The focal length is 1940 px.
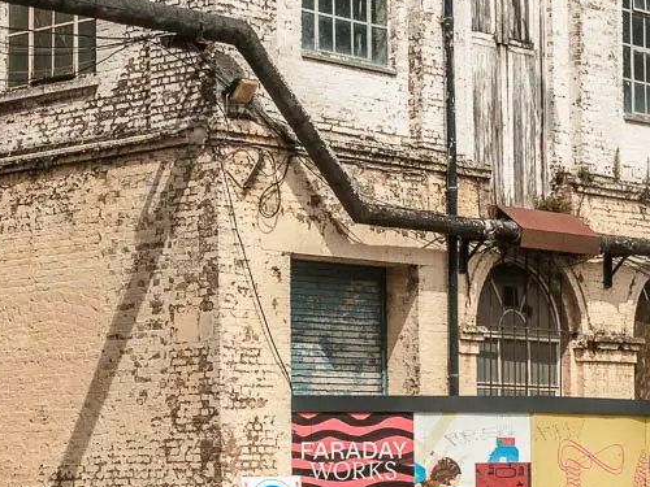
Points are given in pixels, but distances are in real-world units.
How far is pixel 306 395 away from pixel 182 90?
347 cm

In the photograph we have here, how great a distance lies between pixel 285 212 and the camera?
67.4 ft

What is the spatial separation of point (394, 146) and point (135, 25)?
4216 millimetres

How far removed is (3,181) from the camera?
72.1 ft

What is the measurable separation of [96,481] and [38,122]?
4.07m

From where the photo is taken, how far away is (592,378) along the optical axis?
24116mm

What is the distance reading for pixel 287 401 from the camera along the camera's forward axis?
20.3 meters

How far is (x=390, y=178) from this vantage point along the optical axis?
2187cm

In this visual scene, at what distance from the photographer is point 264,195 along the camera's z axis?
20365 millimetres

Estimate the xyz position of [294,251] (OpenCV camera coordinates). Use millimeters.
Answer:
(-323, 82, 20654)

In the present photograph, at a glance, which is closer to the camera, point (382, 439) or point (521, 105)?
point (382, 439)

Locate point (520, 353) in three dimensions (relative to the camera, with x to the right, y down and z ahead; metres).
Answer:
(2.38, 1.35, 23.60)

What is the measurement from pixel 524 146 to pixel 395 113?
7.87ft

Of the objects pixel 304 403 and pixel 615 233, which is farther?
pixel 615 233

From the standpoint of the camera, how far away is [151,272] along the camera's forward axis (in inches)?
803

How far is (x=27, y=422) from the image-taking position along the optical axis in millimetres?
21371

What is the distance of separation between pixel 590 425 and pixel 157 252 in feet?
16.6

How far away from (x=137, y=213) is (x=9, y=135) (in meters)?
2.28

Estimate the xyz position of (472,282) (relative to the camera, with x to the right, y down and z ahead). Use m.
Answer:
(1.72, 0.46, 22.62)

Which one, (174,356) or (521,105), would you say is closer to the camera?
(174,356)

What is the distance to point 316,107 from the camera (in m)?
21.2
